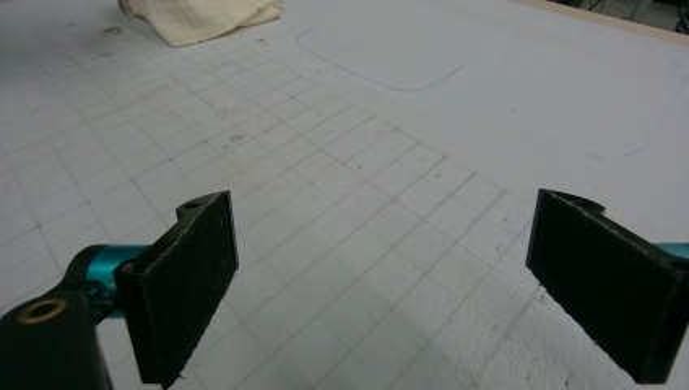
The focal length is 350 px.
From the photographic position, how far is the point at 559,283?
3.47 inches

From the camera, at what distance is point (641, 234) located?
0.553 ft

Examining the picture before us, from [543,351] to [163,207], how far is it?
7.40 inches

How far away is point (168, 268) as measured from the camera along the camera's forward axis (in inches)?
2.62

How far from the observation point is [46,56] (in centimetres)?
31.3

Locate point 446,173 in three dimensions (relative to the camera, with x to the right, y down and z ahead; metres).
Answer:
(0.058, -0.012, 0.201)

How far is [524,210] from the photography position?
181 millimetres

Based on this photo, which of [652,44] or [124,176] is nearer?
[124,176]

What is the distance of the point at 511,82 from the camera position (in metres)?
0.266

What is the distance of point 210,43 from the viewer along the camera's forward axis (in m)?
0.325

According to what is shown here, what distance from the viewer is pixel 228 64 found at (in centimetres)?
29.4

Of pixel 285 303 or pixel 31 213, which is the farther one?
pixel 31 213

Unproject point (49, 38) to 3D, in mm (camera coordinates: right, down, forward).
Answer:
(-285, -151, 340)

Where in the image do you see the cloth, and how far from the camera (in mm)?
(203, 18), 329 mm

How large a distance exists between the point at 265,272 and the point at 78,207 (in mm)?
115

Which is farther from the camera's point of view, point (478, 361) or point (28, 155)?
point (28, 155)

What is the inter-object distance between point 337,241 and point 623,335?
0.117 metres

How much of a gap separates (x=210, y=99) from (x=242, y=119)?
1.52 inches
